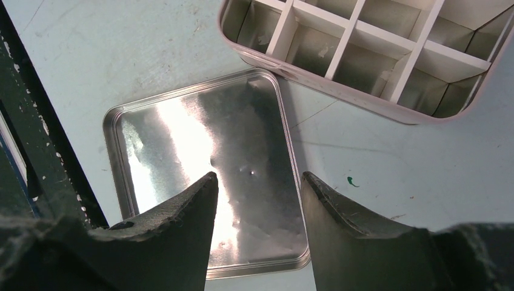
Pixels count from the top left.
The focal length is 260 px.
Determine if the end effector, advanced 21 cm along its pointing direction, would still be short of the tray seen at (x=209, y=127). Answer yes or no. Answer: no
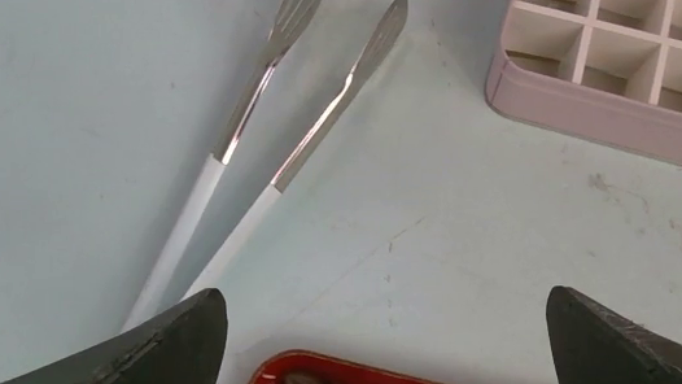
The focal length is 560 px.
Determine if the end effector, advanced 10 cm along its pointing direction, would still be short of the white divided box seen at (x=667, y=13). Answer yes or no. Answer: yes
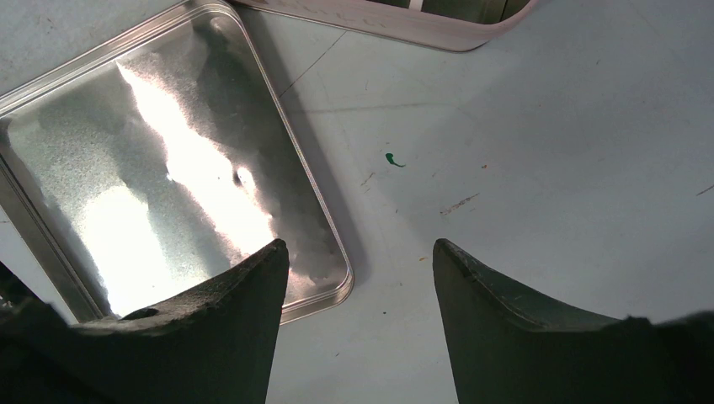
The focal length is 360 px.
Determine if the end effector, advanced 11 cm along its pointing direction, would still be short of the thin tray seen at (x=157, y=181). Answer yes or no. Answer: no
